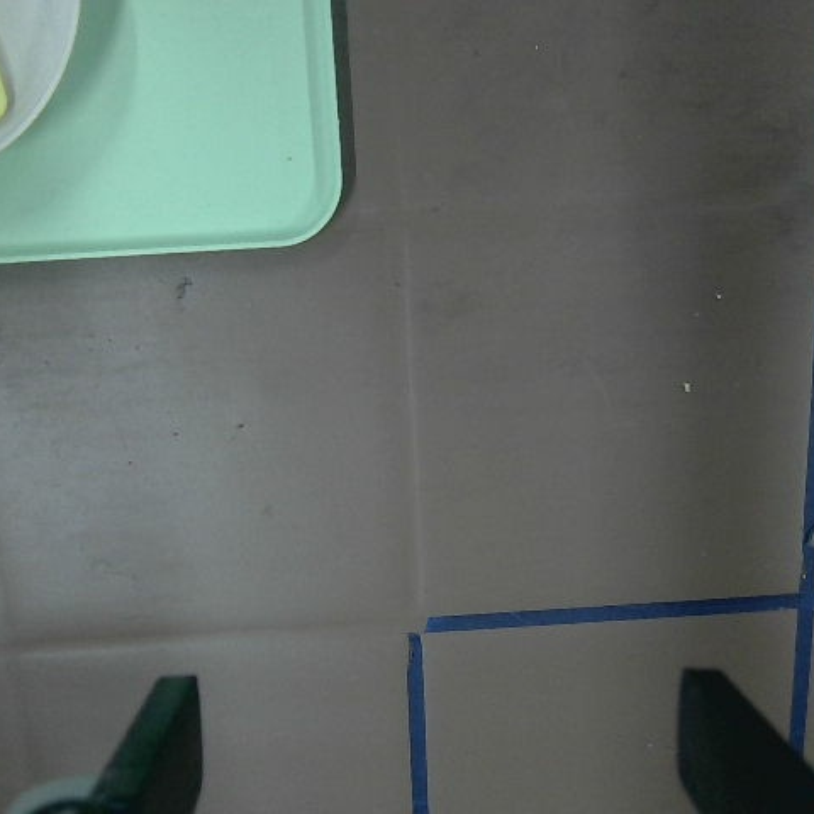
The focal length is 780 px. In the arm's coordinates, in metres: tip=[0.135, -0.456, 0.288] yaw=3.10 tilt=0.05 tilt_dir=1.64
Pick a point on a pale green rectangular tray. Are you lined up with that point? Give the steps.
Pale green rectangular tray: at (187, 136)
Spot straight below the gripper: (396, 434)
Error right in the image ≈ -0.107 m
Error up in the image ≈ 0.165 m
Image right, in the arm's axes = (cos(yaw), sin(yaw)) = (cos(3.10), sin(3.10)) = (-0.999, 0.042)
Image up, in the arm's axes = (-sin(yaw), cos(yaw)) = (-0.042, -0.999)
Move = error right · image right + error up · image up = -0.107 · (-0.999, 0.042) + 0.165 · (-0.042, -0.999) = (0.100, -0.169) m
Goal = tip + move = (0.135, -0.456) + (0.100, -0.169) = (0.235, -0.625) m
Length of the move = √(0.100² + (-0.169)²) = 0.196 m
Lined up (within 0.02 m)? 0.196 ≥ 0.02, so no
